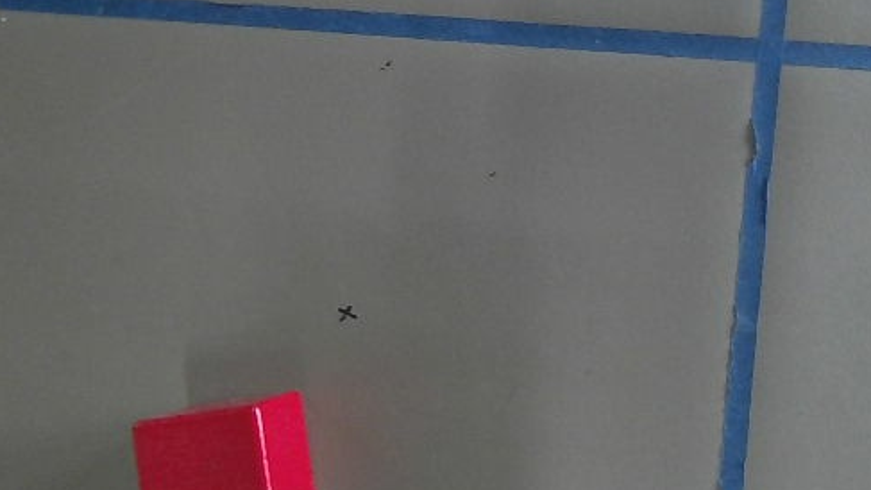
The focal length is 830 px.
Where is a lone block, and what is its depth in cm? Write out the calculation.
Pixel: (224, 471)
Opposite edges: (140, 486), (312, 461)
Apparent span = sqrt((312 - 140)**2 + (486 - 461)**2) = 174 px
True span ~ 6.6 cm
Depth = focal length * true span / apparent span = 830 * 6.6 / 174 = 31.5 cm
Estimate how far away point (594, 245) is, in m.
0.343
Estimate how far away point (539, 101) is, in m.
0.346
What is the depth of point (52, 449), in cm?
35.9
